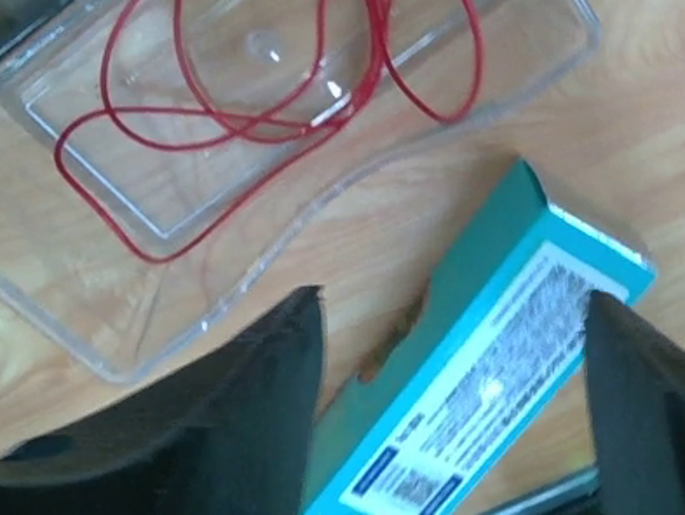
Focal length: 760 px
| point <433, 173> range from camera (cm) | 25.7 |
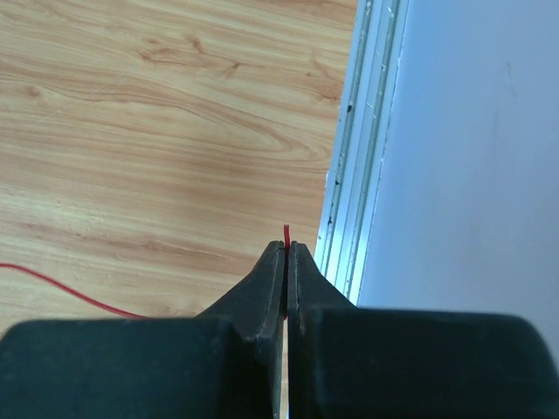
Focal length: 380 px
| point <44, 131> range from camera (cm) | 31.4 |
